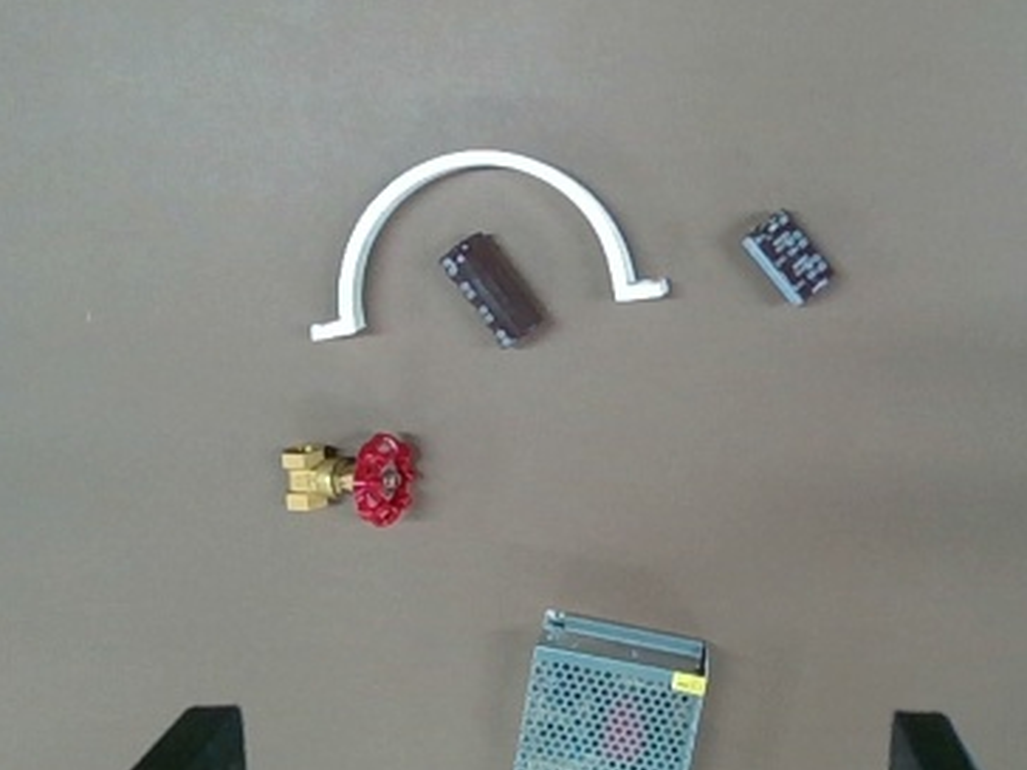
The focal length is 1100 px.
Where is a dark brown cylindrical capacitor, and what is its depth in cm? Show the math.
Position in the image: (492, 294)
Endpoints: (458, 240), (533, 340)
Apparent size = sqrt((533 - 458)^2 + (340 - 240)^2) = 125 px
True size: about 6.8 cm
Depth = focal length * true size / apparent size = 1100 * 6.8 / 125 = 59.8 cm
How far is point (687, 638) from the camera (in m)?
0.644
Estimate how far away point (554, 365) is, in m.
0.627
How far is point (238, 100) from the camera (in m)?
0.614
